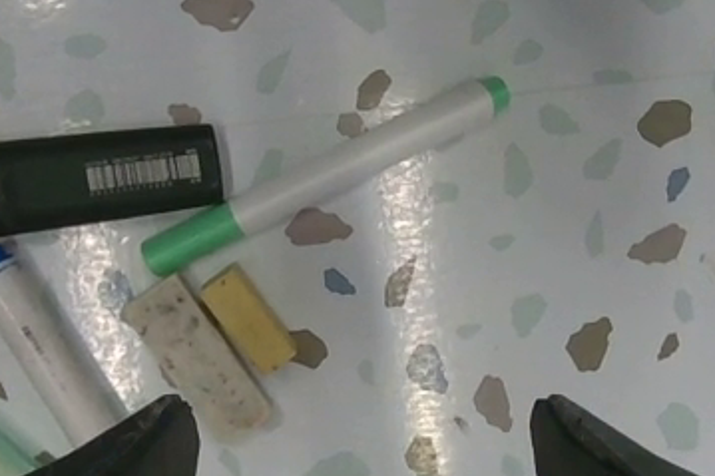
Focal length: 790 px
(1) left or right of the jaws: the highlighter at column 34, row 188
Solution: left
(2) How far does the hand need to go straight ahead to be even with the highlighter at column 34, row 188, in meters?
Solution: 0.090 m
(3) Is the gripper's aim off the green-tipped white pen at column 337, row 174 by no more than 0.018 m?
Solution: no
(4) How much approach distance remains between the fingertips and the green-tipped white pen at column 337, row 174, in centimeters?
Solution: 10.9 cm
